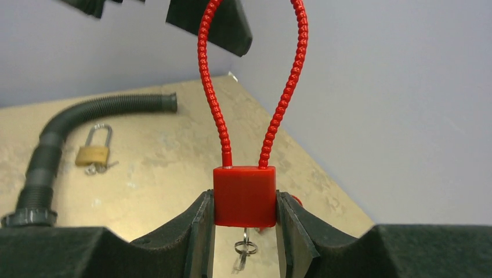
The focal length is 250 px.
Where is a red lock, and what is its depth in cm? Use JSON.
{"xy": [245, 186], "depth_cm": 13.0}
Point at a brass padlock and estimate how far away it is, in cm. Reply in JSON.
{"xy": [93, 154], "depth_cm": 53.6}
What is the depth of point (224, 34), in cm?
15.8
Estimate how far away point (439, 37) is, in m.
0.429
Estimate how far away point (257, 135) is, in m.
0.731
